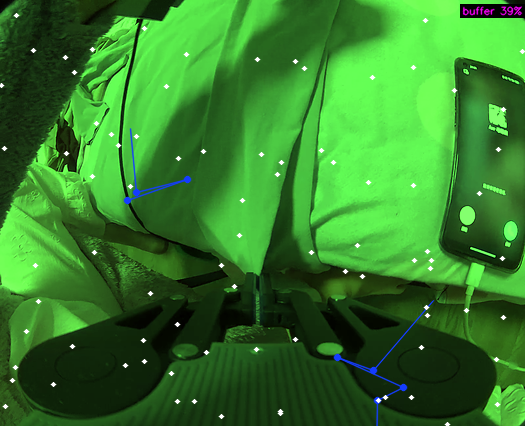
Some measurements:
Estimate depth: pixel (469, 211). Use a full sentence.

The estimated depth of pixel (469, 211) from the camera is 12.0 centimetres.

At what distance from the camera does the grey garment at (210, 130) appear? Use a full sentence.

The grey garment at (210, 130) appears at a camera distance of 23.7 centimetres.

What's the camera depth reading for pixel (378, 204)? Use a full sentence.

The distance from the camera to pixel (378, 204) is 15.9 centimetres.

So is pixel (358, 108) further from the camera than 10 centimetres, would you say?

Yes.

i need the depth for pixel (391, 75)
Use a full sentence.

Measured from the camera, pixel (391, 75) is 15.4 centimetres away.

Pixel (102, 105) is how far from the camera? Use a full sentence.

The range from the camera to pixel (102, 105) is 42.2 centimetres.

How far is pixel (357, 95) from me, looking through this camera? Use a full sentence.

Pixel (357, 95) is at a depth of 17.0 centimetres.

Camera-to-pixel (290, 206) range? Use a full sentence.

The depth at pixel (290, 206) is 19.2 centimetres.

